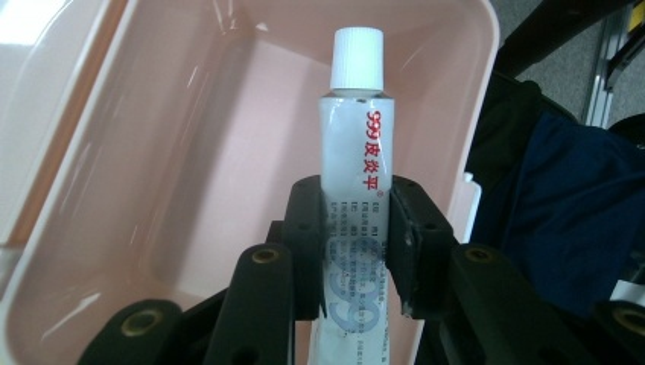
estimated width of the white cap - 13 mm
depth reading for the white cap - 88 mm
